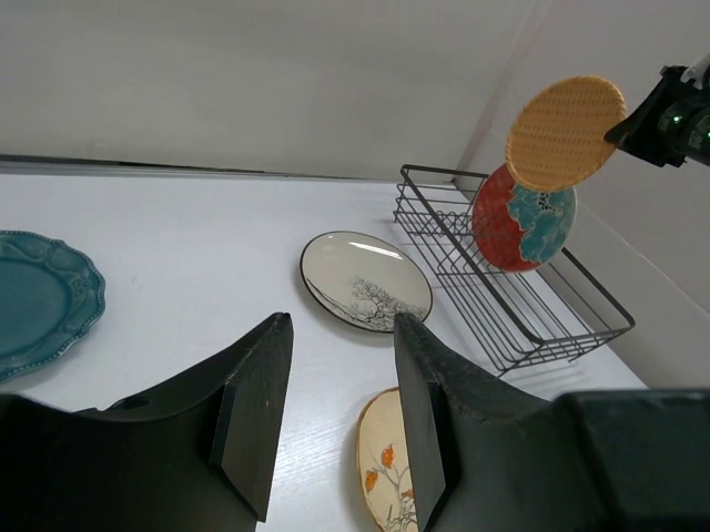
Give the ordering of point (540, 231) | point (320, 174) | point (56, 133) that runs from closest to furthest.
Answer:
point (56, 133) < point (540, 231) < point (320, 174)

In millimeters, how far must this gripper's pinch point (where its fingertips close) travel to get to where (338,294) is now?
484

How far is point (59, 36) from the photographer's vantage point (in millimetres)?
544

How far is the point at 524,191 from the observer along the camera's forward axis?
765mm

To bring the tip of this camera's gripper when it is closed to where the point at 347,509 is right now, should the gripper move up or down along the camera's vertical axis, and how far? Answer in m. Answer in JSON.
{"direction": "down", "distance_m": 0.216}

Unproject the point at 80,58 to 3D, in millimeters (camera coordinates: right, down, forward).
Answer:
(-369, -285, 571)

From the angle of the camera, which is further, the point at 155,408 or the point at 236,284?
the point at 236,284

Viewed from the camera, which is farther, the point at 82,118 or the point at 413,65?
the point at 413,65

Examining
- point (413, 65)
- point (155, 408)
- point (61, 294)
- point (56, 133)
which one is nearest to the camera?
point (155, 408)

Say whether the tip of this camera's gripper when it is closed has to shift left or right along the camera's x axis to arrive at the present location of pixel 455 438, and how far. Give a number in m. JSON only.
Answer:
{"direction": "right", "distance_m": 0.019}

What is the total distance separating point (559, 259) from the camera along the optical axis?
916 millimetres

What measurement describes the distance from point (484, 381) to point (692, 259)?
2.724ft

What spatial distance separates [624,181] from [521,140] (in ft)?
0.862

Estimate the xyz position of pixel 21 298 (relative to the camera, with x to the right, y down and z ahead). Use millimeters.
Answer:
(-356, 28, 454)

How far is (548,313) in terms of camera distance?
812 millimetres

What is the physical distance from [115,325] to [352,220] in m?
0.437

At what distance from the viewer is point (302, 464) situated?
1.441ft

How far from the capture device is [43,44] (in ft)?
1.781

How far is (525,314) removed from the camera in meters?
0.780

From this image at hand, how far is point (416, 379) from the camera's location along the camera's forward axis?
0.307 feet

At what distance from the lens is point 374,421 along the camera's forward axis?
0.488 m

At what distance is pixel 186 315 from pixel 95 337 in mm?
97

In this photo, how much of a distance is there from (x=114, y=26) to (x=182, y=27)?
0.085 meters

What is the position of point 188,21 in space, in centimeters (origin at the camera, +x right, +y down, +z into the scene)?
(-23.7, -35.0, 59.8)

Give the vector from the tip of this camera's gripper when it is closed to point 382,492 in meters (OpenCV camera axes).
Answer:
(0.030, 0.207, 0.288)

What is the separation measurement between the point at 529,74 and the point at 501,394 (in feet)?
3.319

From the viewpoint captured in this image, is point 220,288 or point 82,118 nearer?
point 220,288
